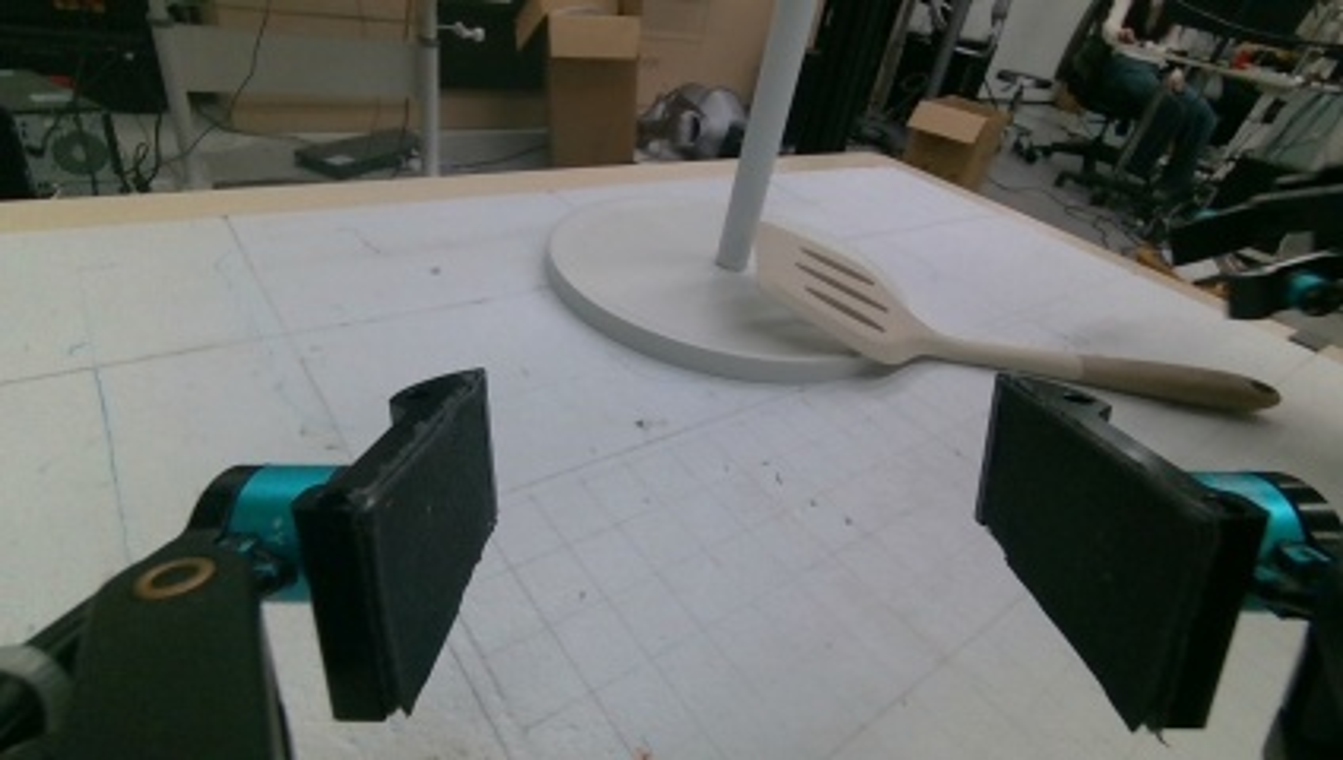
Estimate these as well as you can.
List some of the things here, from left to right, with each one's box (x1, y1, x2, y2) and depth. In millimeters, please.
cardboard box: [516, 0, 640, 168]; 2140 mm
white round stand: [548, 200, 874, 383]; 373 mm
beige slotted spatula: [757, 222, 1280, 412]; 346 mm
cardboard box: [903, 95, 1007, 190]; 2784 mm
black office chair: [1039, 0, 1147, 203]; 3482 mm

